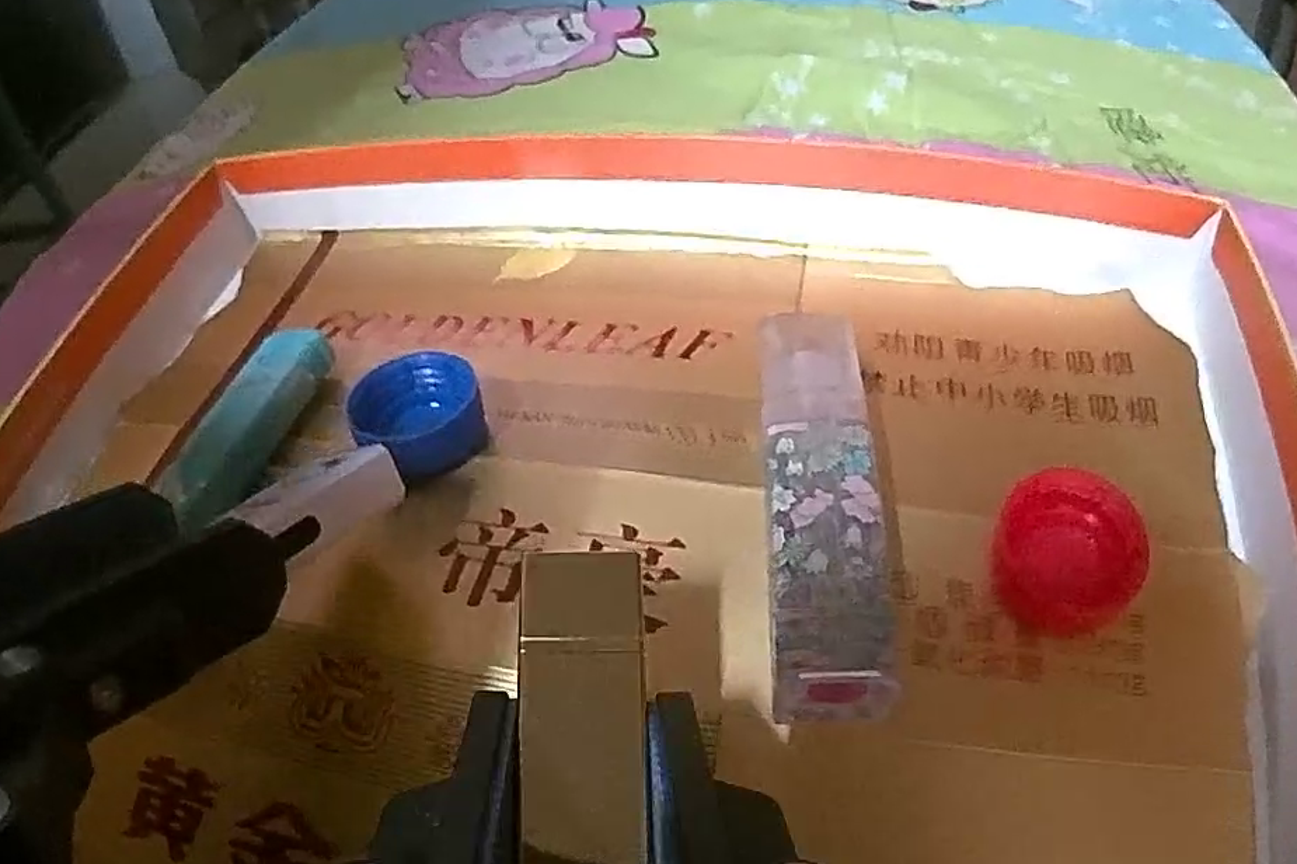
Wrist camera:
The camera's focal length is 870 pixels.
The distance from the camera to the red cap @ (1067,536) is 14.3 centimetres.
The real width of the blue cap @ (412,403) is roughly 2.9 centimetres.
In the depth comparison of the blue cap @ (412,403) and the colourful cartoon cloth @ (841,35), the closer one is the blue cap.
